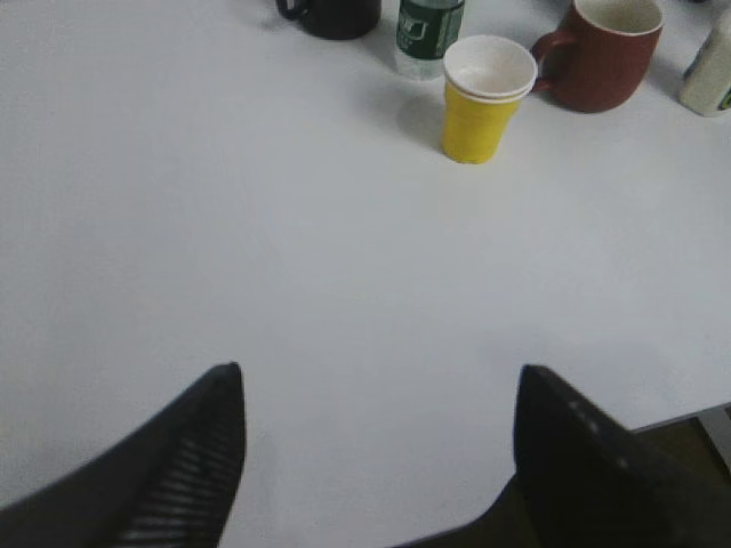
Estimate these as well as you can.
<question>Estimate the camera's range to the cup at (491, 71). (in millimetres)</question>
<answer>The cup at (491, 71) has a depth from the camera of 466 mm.</answer>
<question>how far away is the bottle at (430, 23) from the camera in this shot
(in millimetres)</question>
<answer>Along the camera's viewing axis, the bottle at (430, 23) is 496 mm out.</answer>
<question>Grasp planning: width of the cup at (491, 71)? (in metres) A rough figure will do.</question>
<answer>The estimated width of the cup at (491, 71) is 0.06 m.</answer>
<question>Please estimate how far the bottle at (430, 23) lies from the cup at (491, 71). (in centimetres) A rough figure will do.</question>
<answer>From the bottle at (430, 23) to the cup at (491, 71) it is 8 cm.</answer>
